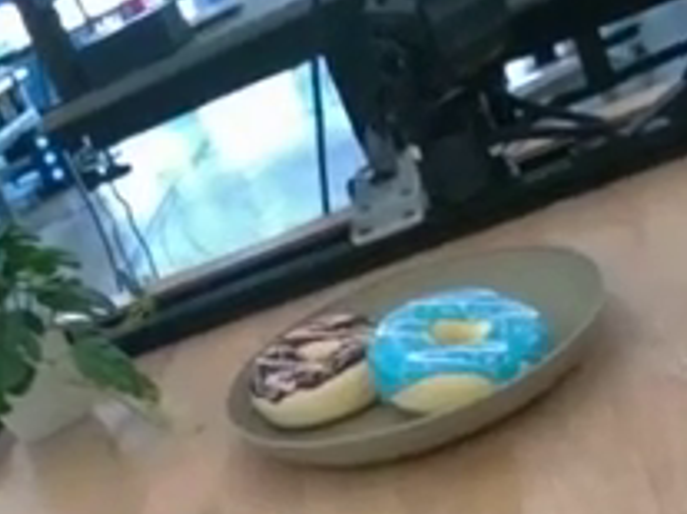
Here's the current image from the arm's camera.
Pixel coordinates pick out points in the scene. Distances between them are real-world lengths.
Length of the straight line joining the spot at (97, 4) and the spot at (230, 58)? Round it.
approximately 20 cm
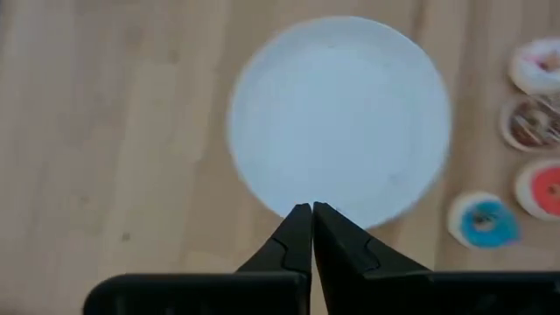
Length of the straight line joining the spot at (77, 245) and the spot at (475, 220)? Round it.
approximately 39 cm
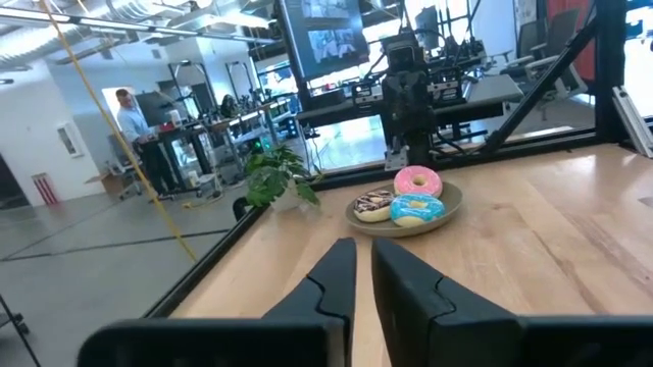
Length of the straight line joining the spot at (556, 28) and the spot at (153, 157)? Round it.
approximately 466 cm
